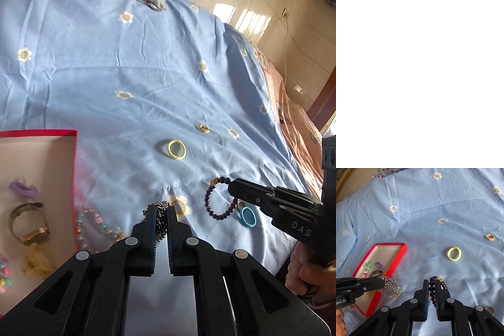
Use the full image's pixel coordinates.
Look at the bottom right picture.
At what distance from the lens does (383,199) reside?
1.725ft

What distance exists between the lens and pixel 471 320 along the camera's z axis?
5.6cm

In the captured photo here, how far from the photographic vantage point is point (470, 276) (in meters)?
0.185

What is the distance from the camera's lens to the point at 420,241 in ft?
1.157

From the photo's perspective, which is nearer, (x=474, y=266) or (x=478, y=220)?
(x=474, y=266)

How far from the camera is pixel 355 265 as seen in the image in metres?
0.484

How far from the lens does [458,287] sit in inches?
7.14

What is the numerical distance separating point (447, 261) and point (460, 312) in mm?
192

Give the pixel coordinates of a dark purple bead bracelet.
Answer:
[431,290]

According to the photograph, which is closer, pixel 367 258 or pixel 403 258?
pixel 403 258

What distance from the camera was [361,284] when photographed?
0.424 feet

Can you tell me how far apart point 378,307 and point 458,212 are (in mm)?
475

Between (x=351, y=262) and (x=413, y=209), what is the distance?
0.560m

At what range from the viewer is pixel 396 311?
71 millimetres

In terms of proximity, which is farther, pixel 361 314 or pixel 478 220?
pixel 478 220

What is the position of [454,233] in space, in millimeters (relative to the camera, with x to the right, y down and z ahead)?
(115, -63, 305)

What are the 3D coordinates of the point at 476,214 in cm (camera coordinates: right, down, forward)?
(23.4, -16.5, 33.0)

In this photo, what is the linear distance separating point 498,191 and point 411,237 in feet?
1.571
